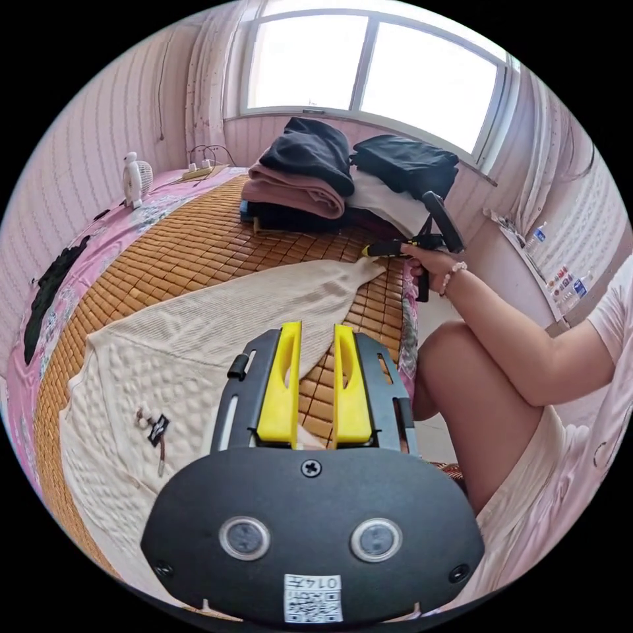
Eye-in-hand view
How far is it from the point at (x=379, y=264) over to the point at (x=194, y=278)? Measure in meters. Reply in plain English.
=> The distance separating the point at (x=379, y=264) and the point at (x=194, y=278) is roughly 0.492 m.
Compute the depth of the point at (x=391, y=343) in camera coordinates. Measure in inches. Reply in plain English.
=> The depth of the point at (x=391, y=343) is 14.2 in.
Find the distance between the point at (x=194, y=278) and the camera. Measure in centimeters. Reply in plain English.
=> Along the camera's viewing axis, the point at (x=194, y=278) is 39.8 cm out.
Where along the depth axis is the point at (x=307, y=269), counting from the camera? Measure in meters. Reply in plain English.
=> The distance between the lens and the point at (x=307, y=269) is 0.437 m.
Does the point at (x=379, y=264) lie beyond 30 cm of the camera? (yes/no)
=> Yes.
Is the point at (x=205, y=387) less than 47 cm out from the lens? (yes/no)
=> Yes.
